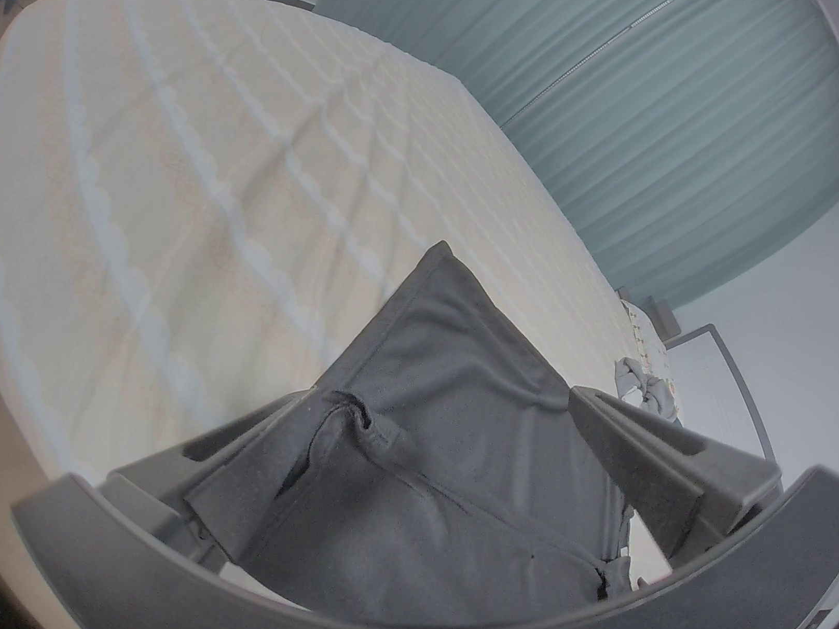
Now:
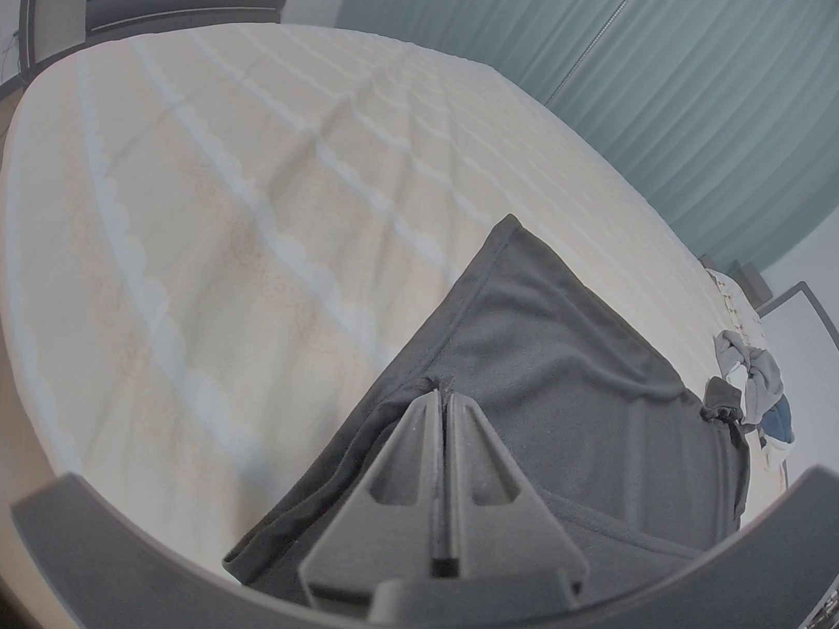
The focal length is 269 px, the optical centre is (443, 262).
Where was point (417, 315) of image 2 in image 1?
[357, 321]
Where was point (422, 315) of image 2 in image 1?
[360, 322]
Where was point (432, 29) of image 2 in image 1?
[412, 28]
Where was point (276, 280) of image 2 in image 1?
[245, 282]
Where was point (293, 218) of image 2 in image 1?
[261, 226]
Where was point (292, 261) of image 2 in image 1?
[259, 266]
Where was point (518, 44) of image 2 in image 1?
[490, 63]
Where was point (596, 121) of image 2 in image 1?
[547, 150]
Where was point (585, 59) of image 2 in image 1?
[548, 92]
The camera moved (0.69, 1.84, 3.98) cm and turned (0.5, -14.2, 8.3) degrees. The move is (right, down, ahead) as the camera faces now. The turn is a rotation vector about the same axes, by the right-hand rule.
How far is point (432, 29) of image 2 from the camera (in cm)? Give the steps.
Same point in image 1: (412, 28)
Lens distortion: too large to triangulate
Estimated depth ≈ 131.5 cm
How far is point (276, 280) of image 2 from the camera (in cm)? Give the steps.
Same point in image 1: (245, 282)
Lens distortion: too large to triangulate
Estimated depth ≈ 12.3 cm
